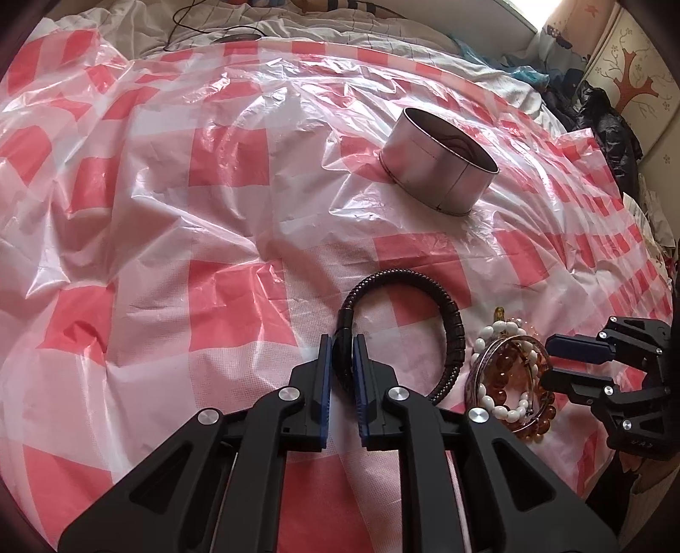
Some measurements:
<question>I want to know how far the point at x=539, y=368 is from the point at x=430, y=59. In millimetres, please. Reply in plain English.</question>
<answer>approx 709 millimetres</answer>
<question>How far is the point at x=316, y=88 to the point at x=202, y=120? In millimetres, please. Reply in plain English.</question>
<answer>Best guess: 145 millimetres.</answer>
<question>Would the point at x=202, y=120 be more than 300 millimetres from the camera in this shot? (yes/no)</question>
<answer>no</answer>
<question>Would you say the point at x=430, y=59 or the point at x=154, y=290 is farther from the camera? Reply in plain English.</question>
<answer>The point at x=430, y=59, I'd say.</answer>
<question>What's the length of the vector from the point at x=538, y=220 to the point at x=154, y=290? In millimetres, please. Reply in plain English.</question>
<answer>Straight line: 351 millimetres.</answer>
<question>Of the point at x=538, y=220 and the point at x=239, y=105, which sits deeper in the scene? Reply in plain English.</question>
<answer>Looks like the point at x=538, y=220.</answer>
